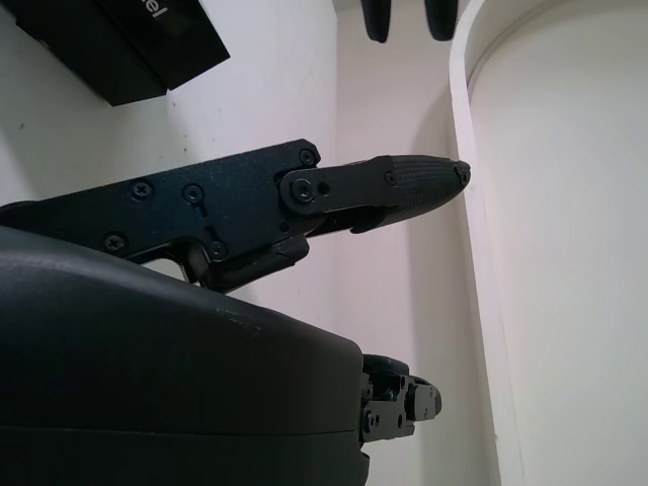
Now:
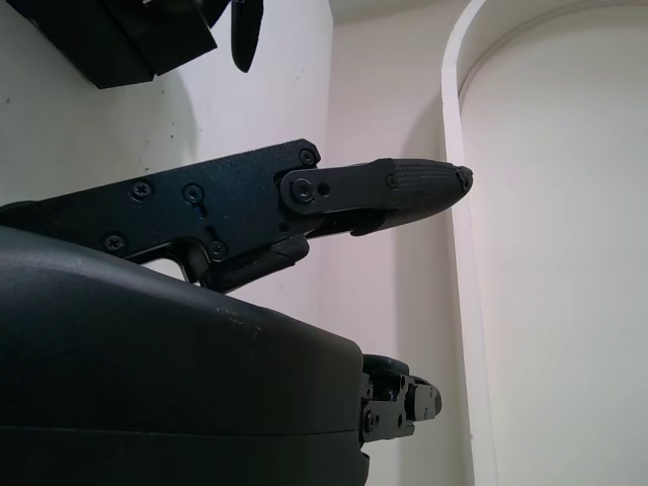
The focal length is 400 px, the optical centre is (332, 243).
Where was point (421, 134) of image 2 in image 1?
[430, 129]
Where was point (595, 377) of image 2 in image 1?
[621, 371]
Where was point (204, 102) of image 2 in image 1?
[215, 112]
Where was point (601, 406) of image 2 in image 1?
[629, 401]
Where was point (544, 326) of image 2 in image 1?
[565, 321]
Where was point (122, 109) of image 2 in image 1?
[135, 126]
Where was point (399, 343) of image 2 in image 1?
[416, 343]
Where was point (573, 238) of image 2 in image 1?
[591, 230]
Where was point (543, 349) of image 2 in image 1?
[565, 345]
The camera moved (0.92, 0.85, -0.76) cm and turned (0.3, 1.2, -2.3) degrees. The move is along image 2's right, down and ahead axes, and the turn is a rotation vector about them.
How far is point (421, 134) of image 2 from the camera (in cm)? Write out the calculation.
In image 1: (430, 129)
Lens distortion: small
With the camera's turn undone = (430, 129) rotated by (-0.3, -1.2, 2.3) degrees = (425, 136)
Shift in x = 425 - 421 = 4 px, too small to triangulate
Depth by eye ≈ 107.6 cm
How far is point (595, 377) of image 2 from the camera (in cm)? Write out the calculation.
In image 1: (621, 371)
Lens distortion: small
With the camera's turn undone = (621, 371) rotated by (-0.3, -1.2, 2.3) degrees = (604, 383)
Shift in x = 604 - 595 = 9 px, too small to triangulate
Depth by eye ≈ 69.7 cm
